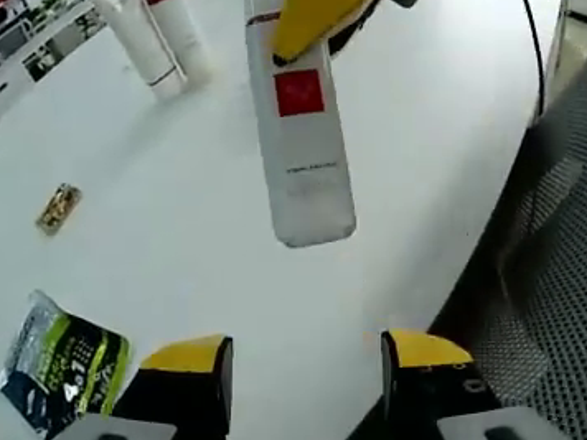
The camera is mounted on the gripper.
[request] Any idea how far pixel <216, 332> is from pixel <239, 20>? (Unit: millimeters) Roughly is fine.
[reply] 489
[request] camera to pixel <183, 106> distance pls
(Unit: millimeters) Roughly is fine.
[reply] 373
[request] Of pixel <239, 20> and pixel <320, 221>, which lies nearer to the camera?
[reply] pixel <320, 221>
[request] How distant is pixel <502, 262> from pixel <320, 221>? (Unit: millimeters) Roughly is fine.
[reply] 145
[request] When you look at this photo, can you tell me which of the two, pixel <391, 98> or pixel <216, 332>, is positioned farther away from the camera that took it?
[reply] pixel <391, 98>
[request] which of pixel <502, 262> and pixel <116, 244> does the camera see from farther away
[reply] pixel <116, 244>
